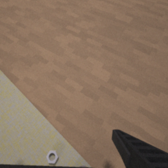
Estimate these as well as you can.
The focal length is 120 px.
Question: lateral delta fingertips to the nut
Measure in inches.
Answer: left: 0.5 inches

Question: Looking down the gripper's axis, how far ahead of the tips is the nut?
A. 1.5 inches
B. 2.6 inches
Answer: A

